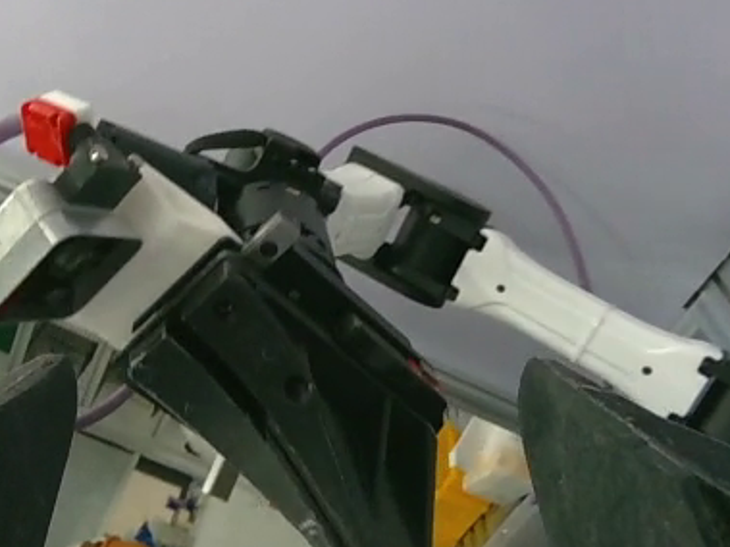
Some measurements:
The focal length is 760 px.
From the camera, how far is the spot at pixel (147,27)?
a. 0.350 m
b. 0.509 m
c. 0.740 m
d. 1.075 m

c.

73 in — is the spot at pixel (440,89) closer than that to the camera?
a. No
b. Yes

b.

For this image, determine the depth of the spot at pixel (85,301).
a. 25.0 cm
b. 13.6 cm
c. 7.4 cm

a.

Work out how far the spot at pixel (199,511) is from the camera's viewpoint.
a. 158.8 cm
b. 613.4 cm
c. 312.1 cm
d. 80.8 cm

c.

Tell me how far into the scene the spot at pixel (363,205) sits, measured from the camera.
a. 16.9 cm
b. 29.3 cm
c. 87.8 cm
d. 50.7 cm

d.

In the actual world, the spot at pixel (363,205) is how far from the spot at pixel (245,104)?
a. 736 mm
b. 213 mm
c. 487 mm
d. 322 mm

d.

